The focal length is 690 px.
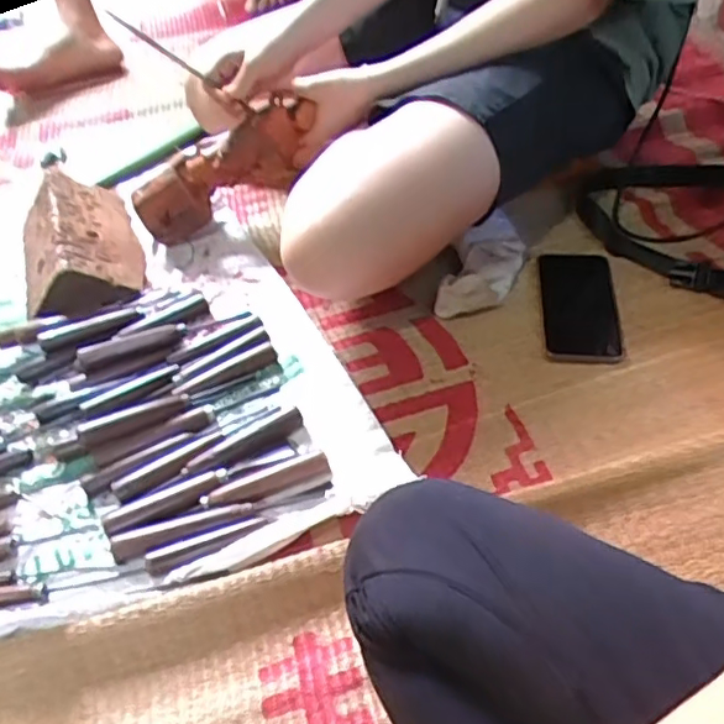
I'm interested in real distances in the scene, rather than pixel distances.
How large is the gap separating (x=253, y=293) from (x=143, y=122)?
0.40 meters

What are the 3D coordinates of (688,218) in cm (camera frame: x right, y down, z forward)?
(38.5, -17.0, 81.9)

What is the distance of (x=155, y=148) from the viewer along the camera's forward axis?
39.67 inches

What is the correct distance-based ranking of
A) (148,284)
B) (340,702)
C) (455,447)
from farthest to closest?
(148,284) > (455,447) > (340,702)

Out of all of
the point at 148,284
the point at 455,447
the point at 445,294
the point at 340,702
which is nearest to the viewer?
the point at 340,702

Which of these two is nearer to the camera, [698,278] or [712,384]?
[712,384]

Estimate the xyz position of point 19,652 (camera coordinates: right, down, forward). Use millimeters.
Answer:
(-248, 210, 501)

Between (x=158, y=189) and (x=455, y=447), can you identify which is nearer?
(x=455, y=447)

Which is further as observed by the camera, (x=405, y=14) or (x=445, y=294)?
(x=405, y=14)

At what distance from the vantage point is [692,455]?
1.973ft

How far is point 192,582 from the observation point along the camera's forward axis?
0.55 m

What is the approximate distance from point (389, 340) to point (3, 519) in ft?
1.28

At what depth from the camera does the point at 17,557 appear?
57.1 centimetres

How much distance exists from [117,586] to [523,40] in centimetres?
62.3

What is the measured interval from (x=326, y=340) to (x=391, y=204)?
0.17 m

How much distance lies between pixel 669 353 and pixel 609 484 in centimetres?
17.9

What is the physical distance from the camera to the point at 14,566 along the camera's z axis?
0.57m

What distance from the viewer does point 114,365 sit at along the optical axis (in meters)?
0.69

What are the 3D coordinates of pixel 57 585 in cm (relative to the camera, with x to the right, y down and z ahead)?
(-24.4, 17.8, 55.5)

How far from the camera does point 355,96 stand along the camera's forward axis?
29.26 inches

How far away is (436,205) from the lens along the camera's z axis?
67.8 cm

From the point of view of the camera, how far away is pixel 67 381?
0.69 metres

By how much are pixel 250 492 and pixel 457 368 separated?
0.776 ft
